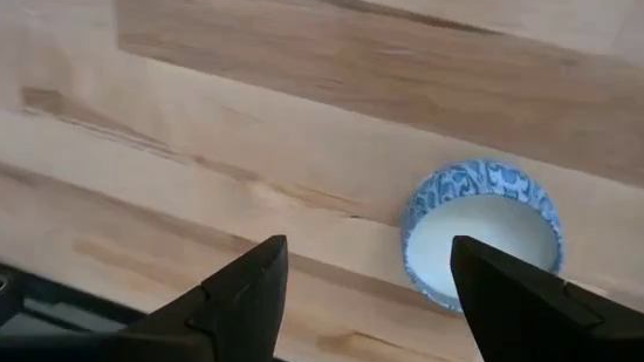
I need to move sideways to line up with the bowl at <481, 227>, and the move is 4 centimeters right.
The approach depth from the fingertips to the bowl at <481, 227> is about 3 centimeters.
